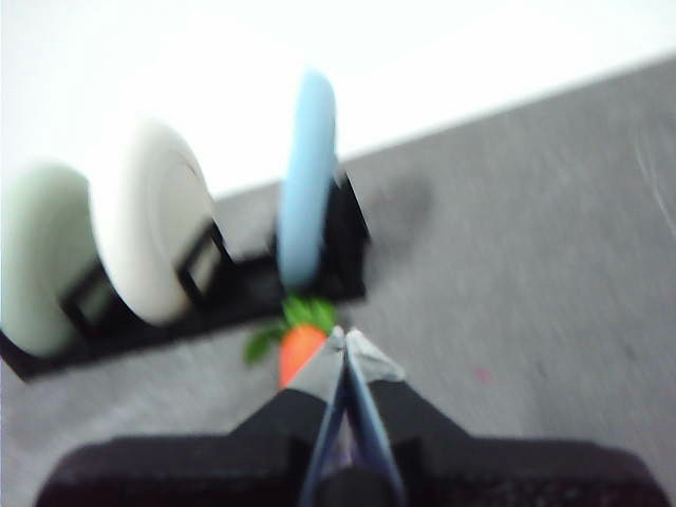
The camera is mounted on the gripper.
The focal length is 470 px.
<question>Check whether the white plate at (151, 203) sits less than 0.15 m away from the jaw tips.
A) No B) Yes</question>
<answer>A</answer>
